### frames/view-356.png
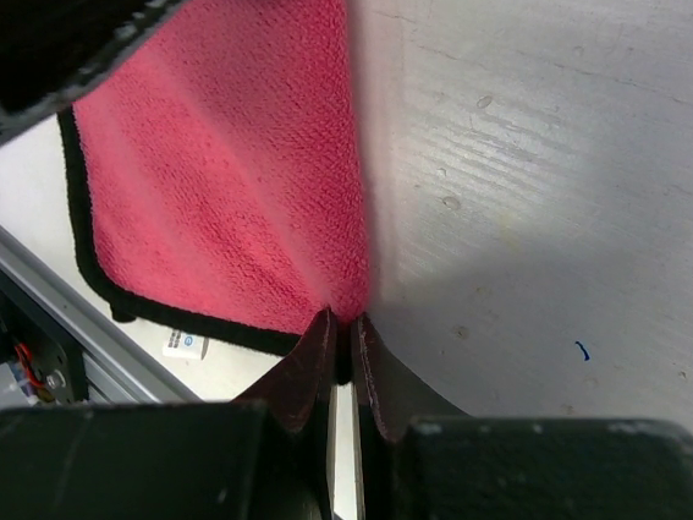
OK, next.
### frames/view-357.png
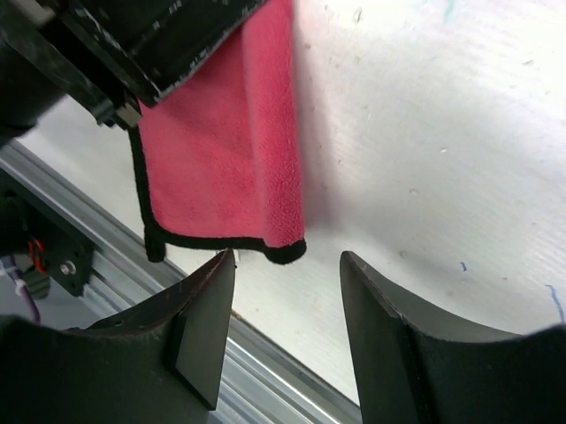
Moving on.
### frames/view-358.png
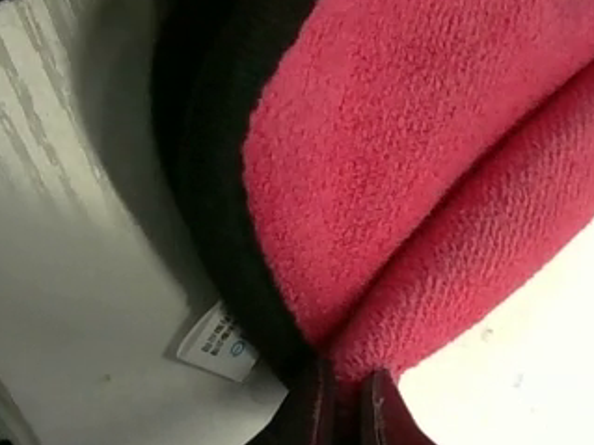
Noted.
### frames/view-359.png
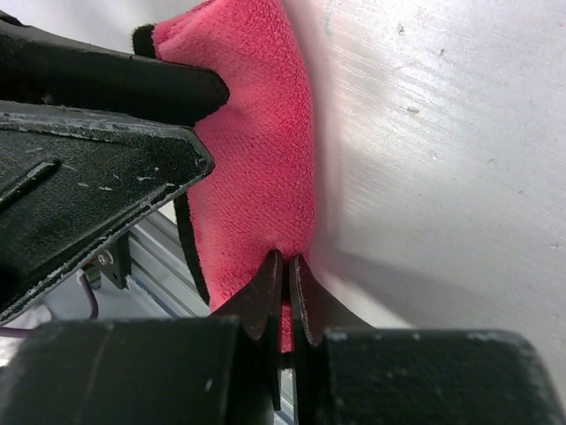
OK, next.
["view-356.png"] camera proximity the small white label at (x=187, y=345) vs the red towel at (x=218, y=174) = The red towel.
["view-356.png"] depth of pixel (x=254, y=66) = 0.126 m.
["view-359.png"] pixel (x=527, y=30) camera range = 0.085 m.
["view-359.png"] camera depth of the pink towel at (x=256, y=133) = 0.128 m.
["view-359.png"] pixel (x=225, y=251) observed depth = 0.146 m.
